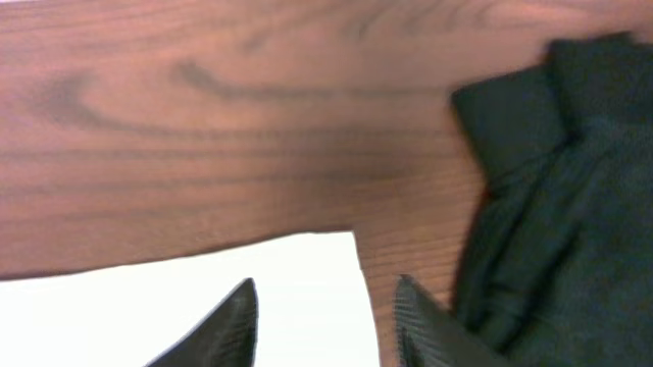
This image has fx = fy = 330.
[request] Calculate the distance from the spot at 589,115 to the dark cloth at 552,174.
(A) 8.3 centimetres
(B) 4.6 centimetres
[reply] (B)
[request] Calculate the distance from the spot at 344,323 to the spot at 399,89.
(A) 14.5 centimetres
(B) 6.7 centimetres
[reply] (A)
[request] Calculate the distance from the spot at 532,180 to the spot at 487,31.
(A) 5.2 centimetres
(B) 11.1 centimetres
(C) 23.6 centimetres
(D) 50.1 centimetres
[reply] (B)
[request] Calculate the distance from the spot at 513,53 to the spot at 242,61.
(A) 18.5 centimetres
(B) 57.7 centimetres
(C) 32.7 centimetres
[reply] (A)
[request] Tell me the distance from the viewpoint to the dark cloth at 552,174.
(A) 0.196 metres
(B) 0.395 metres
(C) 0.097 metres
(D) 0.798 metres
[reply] (A)
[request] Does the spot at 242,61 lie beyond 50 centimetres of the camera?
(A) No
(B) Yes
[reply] (A)
